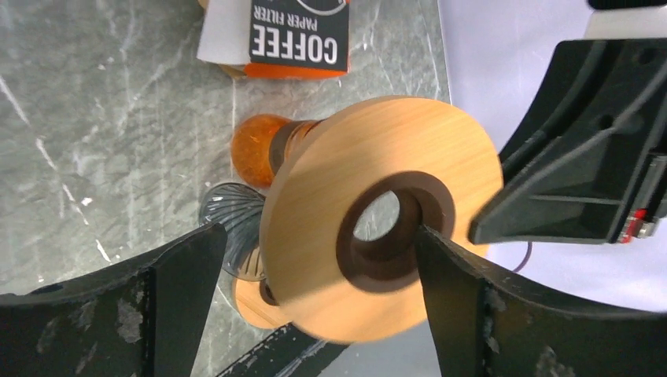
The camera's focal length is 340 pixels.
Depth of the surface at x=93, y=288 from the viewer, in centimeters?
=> 7.5
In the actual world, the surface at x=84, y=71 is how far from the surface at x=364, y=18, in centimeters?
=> 35.8
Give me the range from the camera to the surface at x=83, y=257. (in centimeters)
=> 31.2
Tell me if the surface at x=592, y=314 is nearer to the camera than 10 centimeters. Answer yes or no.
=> Yes
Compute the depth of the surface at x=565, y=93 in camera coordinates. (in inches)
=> 6.9
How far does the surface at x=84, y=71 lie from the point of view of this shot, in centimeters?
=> 29.4
